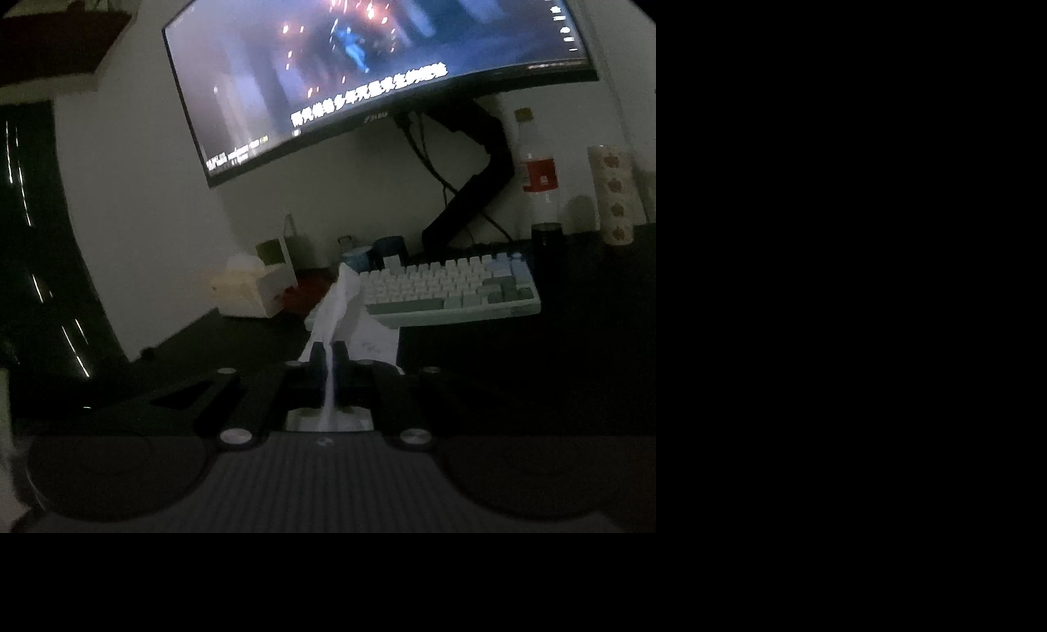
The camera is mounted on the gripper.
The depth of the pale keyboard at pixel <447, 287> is 14 in.
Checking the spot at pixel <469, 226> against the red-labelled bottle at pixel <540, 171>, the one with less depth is the red-labelled bottle at pixel <540, 171>.
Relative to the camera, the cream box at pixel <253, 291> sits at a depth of 20 in.
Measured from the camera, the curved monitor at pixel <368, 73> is 12 in away.
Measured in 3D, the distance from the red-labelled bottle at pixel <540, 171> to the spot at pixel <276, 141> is 15 in.
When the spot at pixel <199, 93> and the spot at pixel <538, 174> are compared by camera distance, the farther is the spot at pixel <199, 93>.
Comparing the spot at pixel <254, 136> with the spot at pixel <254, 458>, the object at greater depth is the spot at pixel <254, 136>.
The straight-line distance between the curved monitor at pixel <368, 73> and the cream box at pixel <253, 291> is 15 in.
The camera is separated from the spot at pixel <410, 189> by 23 in.
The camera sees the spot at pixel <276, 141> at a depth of 16 in.
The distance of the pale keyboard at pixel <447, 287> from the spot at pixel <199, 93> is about 19 in.
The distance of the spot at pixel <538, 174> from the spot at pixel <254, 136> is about 16 in.
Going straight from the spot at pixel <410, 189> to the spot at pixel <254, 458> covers 24 in.
